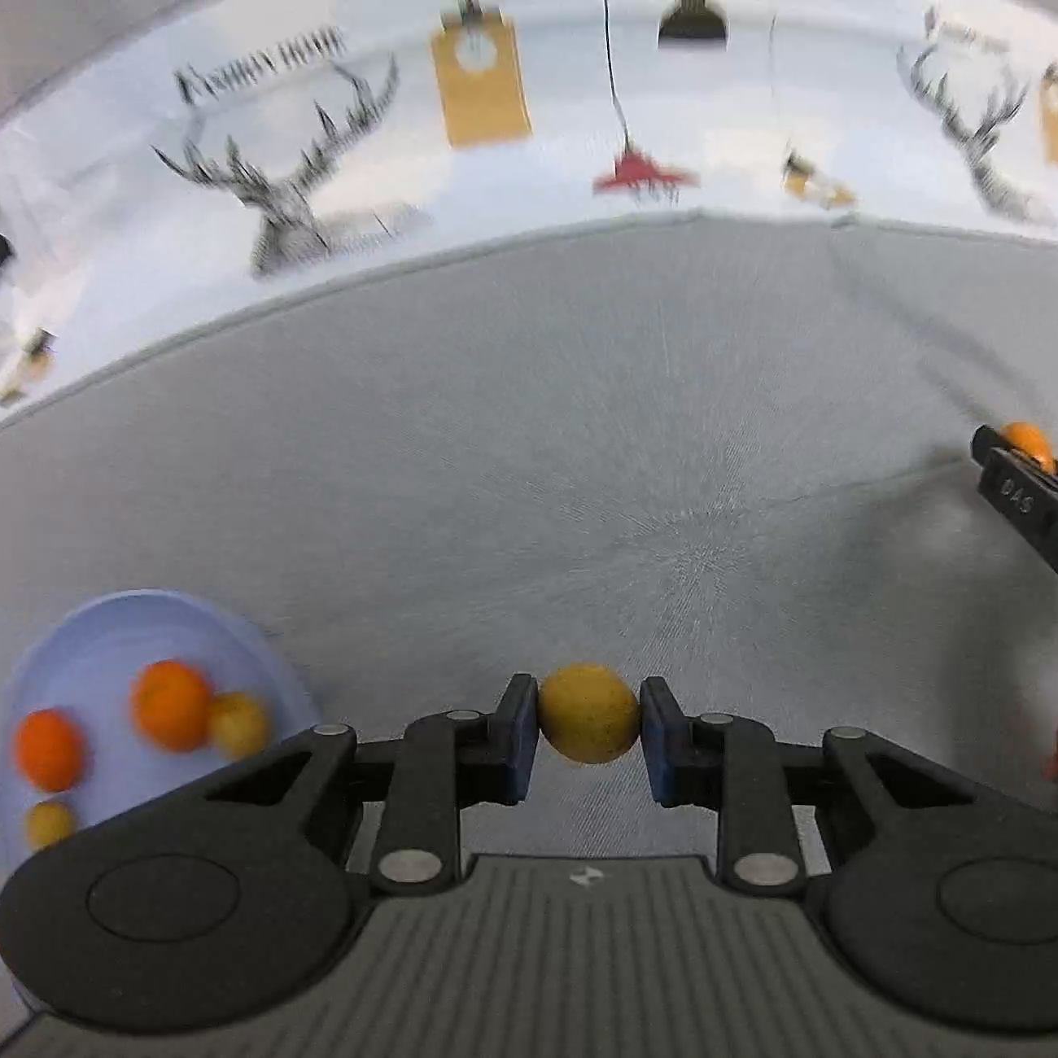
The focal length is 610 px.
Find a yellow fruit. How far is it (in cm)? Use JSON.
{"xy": [588, 713], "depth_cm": 12.8}
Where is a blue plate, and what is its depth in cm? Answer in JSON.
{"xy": [81, 644], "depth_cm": 19.8}
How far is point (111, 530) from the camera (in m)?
0.242
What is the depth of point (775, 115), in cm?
39.0
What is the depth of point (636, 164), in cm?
37.6
